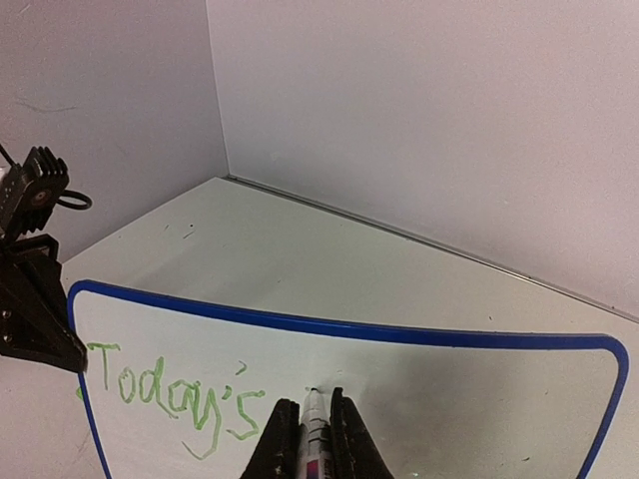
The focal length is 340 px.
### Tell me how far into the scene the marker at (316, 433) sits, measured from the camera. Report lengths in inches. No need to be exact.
About 3 inches

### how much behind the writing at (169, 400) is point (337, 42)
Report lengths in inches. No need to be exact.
About 13 inches

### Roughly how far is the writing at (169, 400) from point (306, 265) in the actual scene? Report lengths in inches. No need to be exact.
About 14 inches

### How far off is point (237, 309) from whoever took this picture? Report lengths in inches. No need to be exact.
About 6 inches

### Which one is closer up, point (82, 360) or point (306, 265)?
Point (82, 360)

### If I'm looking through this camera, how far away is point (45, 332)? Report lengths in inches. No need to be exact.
About 6 inches

